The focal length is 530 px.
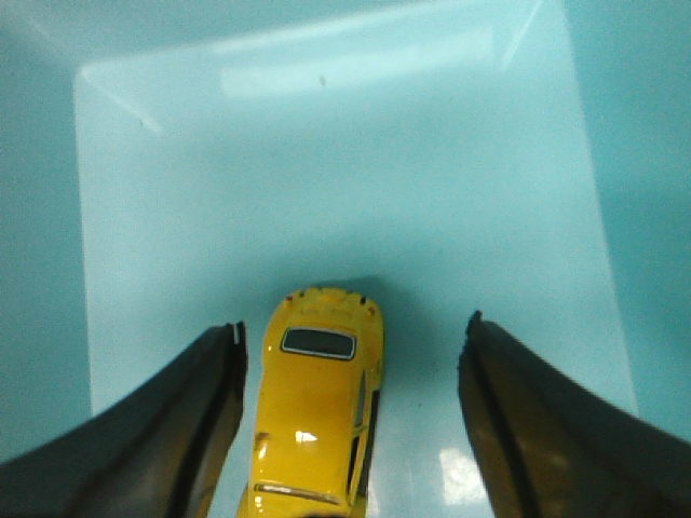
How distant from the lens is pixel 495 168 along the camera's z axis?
0.724 ft

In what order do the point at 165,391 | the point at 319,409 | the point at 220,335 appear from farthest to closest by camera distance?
the point at 319,409
the point at 220,335
the point at 165,391

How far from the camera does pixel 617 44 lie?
0.656 feet

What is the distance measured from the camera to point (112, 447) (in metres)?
0.071

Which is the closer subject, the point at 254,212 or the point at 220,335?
the point at 220,335

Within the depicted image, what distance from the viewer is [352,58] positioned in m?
0.233

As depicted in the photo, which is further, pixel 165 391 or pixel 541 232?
pixel 541 232

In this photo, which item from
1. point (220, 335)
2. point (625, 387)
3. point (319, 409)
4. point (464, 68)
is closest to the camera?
point (220, 335)

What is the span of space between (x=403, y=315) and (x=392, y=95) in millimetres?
94

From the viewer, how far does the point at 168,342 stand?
223 mm

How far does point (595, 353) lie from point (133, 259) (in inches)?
7.60

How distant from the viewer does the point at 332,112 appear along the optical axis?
9.08 inches

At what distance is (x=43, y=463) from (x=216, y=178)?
0.174m

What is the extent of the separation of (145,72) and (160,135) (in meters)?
0.030

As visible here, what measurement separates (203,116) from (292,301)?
98 millimetres

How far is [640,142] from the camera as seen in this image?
7.56 inches

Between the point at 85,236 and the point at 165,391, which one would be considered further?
the point at 85,236

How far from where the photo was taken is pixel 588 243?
21.4 cm

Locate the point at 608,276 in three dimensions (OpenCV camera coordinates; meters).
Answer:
(0.104, 0.017, 0.211)

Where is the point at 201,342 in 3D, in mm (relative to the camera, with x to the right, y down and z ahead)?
(-29, 21, 105)

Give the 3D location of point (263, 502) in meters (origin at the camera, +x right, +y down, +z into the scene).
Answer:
(-0.025, 0.080, 0.160)

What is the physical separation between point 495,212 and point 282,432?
12.1 centimetres

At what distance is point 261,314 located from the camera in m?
0.220
